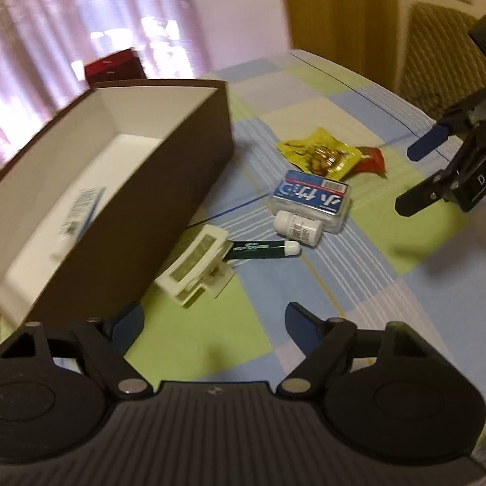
> The red packet at pixel (371, 161) is fixed in place; which horizontal direction should the brown box at pixel (165, 180) be shifted to reach it?
right
> Would you say the small white bottle is narrower than 1 cm? Write 1 for yes and 0 for no.
0
> From the camera's view, to reach the small white bottle, which way must the red packet at pixel (371, 161) travel horizontally?
left
> What is the camera-frame offset (left/right, up/down, forward/back) of the dark green tube at pixel (260, 249) relative to the white tube at pixel (81, 209)? I need it in centimeters. Roughly is fine.
right by 23, down by 5, back by 8
> With respect to the yellow snack packet at pixel (320, 157), is the brown box at pixel (165, 180) on the right or the left as seen in the photo?
left
> quick one: in the image, would the red packet at pixel (371, 161) go down or up to get to the cream clip?
down
> If the yellow snack packet at pixel (320, 157) is your reference, is the cream clip up or down in this image?
down
